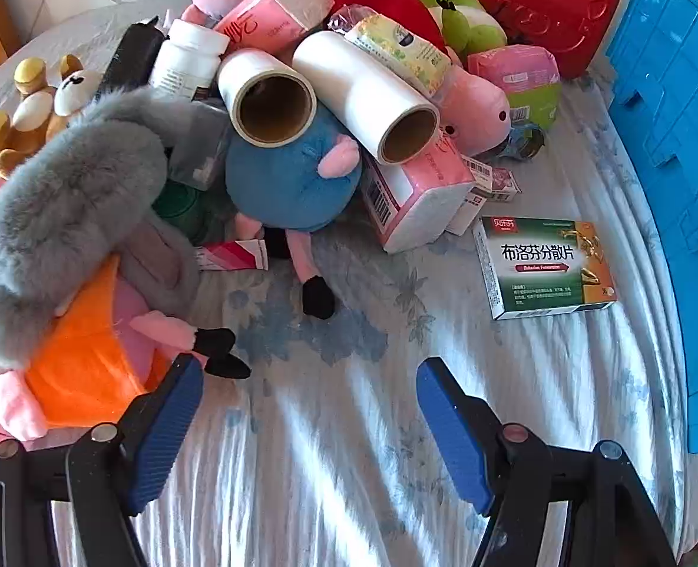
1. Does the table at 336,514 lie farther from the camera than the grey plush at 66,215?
Yes
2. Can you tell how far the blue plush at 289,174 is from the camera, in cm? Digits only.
20.2
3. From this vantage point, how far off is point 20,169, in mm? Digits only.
114
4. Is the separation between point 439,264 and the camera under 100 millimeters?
No
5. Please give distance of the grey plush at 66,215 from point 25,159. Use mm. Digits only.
166
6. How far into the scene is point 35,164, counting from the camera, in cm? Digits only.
11.7
